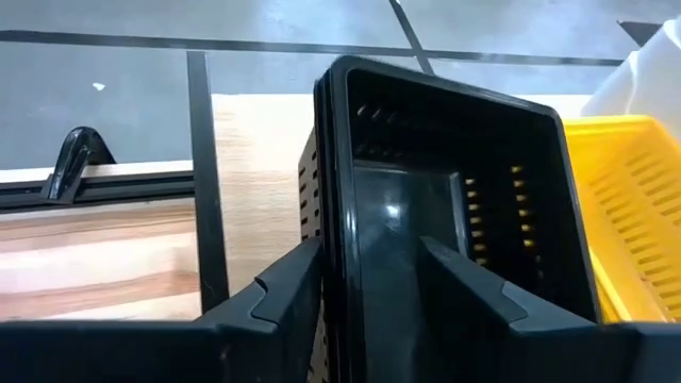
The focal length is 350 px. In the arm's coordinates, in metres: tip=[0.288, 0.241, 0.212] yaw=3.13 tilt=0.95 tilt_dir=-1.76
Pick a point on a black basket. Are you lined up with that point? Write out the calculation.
Black basket: pixel (433, 160)
Where the gripper would land if lowered vertically: (289, 358)
Offset right in the image ≈ 0.033 m
Offset up in the image ≈ 0.054 m
Image right, in the arm's axes = (cos(yaw), sin(yaw)) = (cos(3.13), sin(3.13)) = (-1.000, 0.012)
Image up, in the arm's axes = (-sin(yaw), cos(yaw)) = (-0.012, -1.000)
Move = offset right * image right + offset up * image up = 0.033 * (-1.000, 0.012) + 0.054 * (-0.012, -1.000) = (-0.034, -0.054) m
Target = tip + move = (0.288, 0.241) + (-0.034, -0.054) = (0.254, 0.187) m
Length of the move = sqrt((-0.034)^2 + (-0.054)^2) = 0.064 m
Lined up (within 0.02 m)? 0.064 >= 0.02, so no
